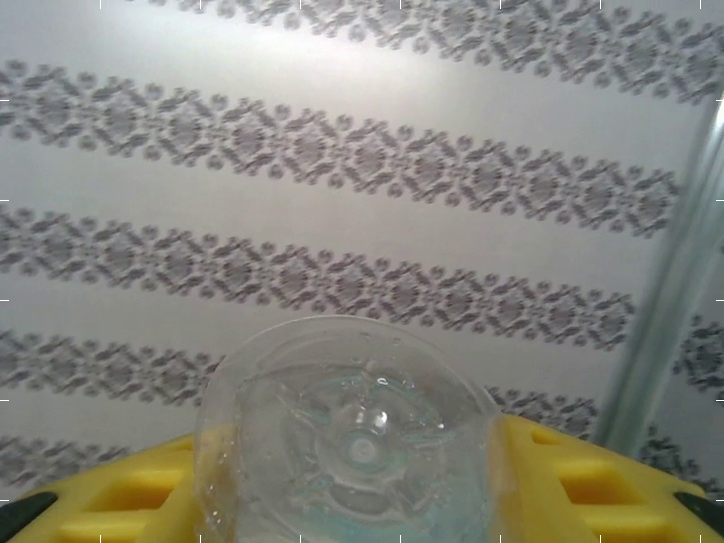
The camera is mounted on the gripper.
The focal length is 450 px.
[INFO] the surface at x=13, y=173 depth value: 0.42 m
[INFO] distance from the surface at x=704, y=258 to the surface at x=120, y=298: 0.60 m
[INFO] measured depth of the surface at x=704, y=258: 0.44 m
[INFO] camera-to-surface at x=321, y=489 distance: 0.08 m
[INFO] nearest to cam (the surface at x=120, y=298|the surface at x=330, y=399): the surface at x=330, y=399
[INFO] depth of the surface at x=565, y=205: 0.46 m
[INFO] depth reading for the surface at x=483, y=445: 0.08 m
